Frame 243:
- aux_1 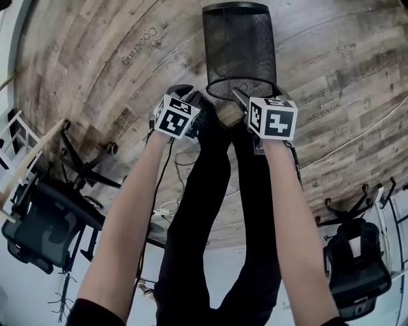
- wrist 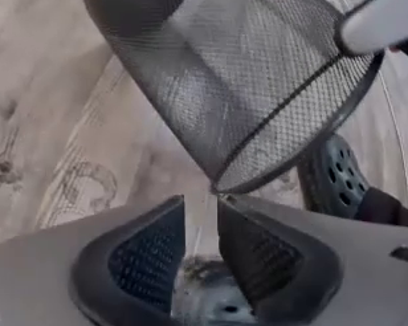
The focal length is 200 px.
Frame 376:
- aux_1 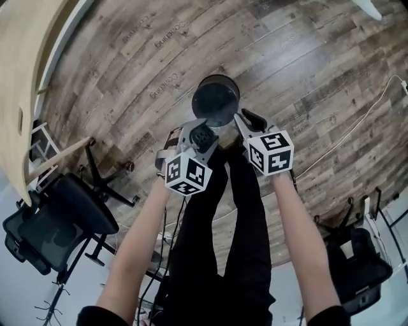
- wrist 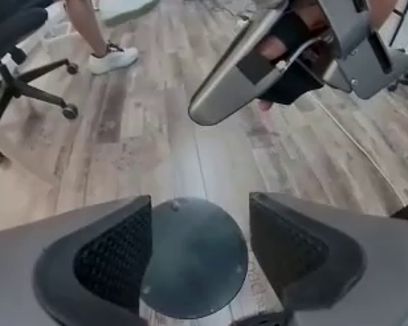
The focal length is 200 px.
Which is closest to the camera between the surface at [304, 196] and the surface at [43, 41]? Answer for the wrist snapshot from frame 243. surface at [43, 41]
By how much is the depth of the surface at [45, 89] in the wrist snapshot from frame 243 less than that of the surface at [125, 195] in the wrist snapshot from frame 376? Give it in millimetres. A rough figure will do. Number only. 424
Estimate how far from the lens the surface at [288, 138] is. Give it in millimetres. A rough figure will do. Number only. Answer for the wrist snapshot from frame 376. 777
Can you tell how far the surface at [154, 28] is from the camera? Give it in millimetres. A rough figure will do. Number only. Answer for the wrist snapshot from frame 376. 1289
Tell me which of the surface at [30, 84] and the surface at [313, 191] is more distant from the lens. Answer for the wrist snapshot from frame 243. surface at [313, 191]
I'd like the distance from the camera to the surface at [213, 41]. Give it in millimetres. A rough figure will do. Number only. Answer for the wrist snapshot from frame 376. 1180
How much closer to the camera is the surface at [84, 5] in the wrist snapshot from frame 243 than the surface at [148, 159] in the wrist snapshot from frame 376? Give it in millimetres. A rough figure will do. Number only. 474
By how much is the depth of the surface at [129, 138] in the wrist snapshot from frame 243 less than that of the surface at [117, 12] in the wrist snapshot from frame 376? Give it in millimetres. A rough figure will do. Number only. 302
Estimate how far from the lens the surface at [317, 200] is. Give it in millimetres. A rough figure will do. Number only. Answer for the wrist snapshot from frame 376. 646
